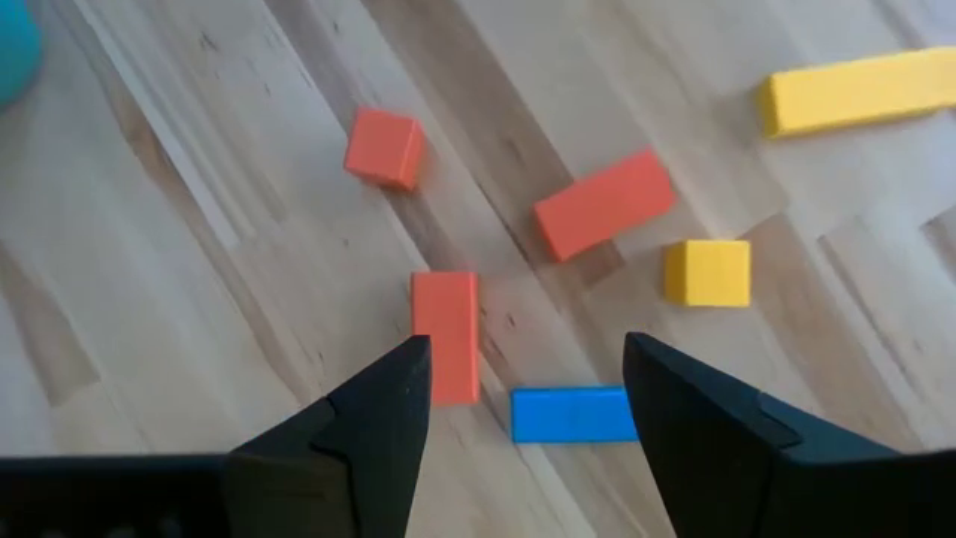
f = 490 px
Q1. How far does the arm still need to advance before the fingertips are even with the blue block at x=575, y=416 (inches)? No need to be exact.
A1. 4 inches

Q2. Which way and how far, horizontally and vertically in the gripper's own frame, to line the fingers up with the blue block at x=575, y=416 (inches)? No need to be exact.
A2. 1 inch right, 4 inches down

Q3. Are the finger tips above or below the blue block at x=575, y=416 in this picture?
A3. above

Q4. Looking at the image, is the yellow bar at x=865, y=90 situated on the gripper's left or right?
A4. right

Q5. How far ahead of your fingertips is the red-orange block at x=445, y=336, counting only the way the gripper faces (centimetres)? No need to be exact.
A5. 10 centimetres

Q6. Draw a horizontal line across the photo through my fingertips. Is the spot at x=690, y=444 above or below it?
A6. below

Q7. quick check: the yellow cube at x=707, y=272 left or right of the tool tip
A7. right

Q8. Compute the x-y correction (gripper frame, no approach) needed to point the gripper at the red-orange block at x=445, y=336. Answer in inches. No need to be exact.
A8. 1 inch to the left; 2 inches down

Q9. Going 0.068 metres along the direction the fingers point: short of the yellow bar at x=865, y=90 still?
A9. yep

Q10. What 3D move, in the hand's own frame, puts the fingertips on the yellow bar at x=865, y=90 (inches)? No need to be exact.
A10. 7 inches right, 2 inches up, 6 inches forward

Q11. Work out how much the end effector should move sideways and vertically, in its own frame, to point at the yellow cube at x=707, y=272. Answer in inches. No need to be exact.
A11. 4 inches right, then 1 inch down

